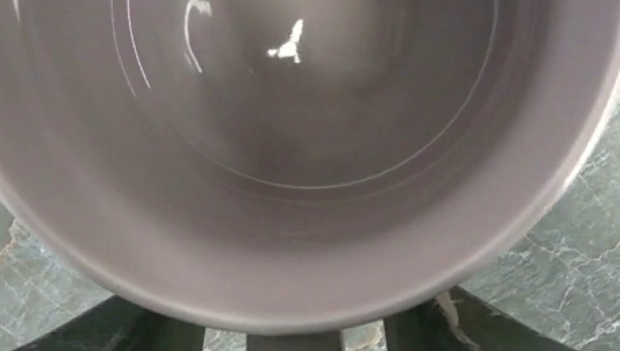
How far does the camera sit from point (375,120)? [m]
roughly 0.150 meters
If I'm looking through this camera, how far away is point (193,128)? [m]
roughly 0.143 meters
I'm trying to figure out how much farther back point (238,25) is than point (533,98). Any idea? [m]
roughly 0.067 meters
Tell me which of point (238,91) and point (129,256) sits nearer to the lens.
point (129,256)
depth from camera for point (321,321)
[m]
roughly 0.080 meters
